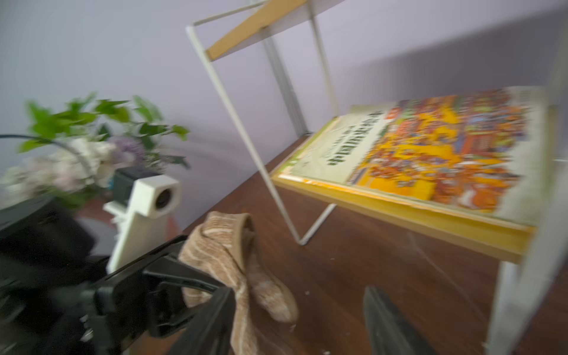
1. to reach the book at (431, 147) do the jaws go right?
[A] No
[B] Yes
B
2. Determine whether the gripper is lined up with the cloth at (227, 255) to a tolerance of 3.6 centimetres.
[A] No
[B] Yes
A
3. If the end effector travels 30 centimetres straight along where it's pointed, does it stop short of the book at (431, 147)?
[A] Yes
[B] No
B
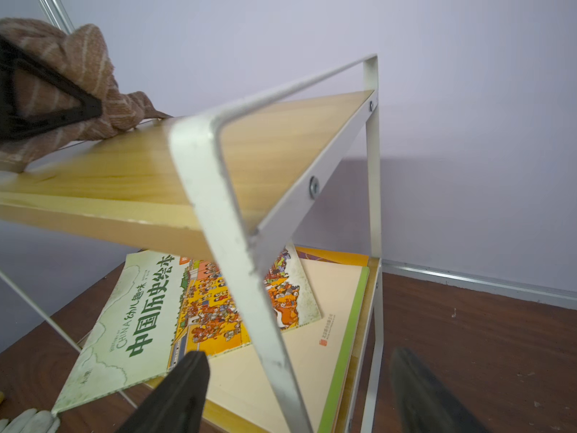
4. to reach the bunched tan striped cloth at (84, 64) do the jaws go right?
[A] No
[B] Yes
A
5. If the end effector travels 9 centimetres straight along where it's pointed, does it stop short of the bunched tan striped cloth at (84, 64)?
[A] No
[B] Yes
B
